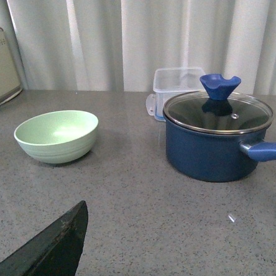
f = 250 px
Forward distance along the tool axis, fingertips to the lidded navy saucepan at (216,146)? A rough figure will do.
9 inches from the fingertips.
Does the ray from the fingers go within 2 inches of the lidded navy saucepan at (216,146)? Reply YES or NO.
NO
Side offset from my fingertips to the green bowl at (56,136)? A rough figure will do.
9 inches left or so.
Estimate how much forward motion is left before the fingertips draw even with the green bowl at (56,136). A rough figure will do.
Close to 14 inches.
